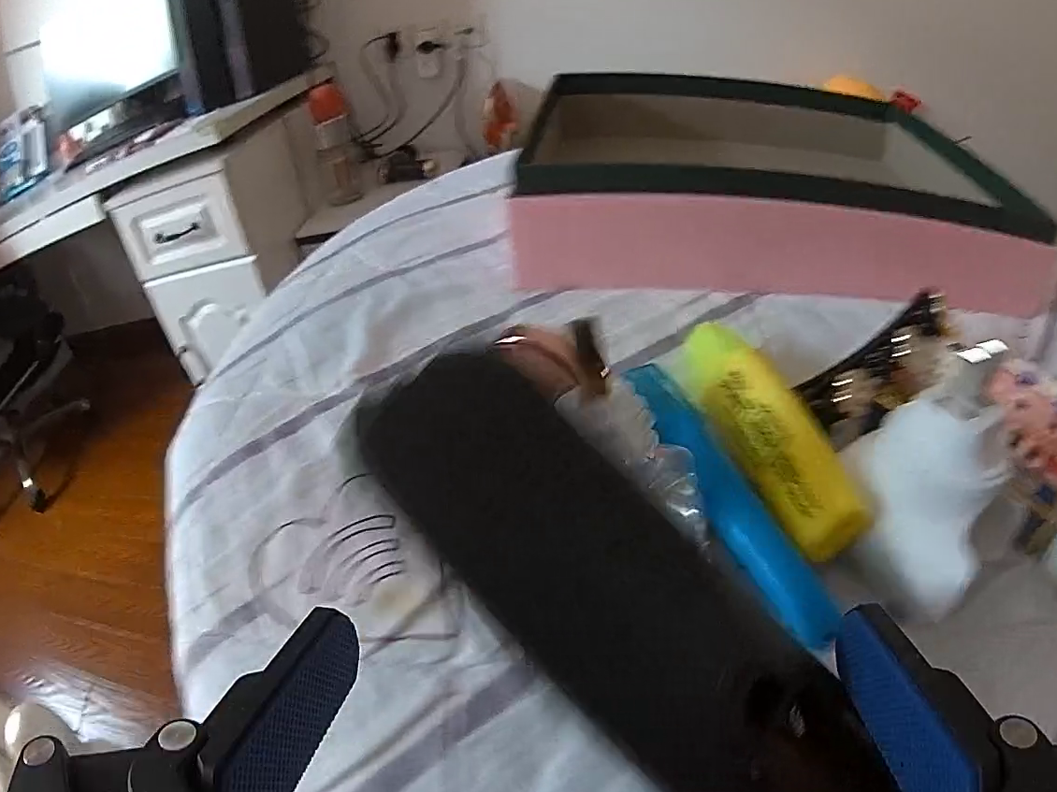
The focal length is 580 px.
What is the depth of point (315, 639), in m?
0.092
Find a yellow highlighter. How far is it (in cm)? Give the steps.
Location: (737, 389)
Endpoints: (736, 461), (808, 410)
Size in the image = sqrt((808 - 736)^2 + (461 - 410)^2) = 88 px
Real size: about 2.4 cm
Depth = focal length * real size / size in the image = 580 * 2.4 / 88 = 15.8 cm
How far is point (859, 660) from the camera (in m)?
0.093
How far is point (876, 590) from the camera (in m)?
0.133
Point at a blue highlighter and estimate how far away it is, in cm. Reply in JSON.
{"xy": [800, 604], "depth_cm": 12.1}
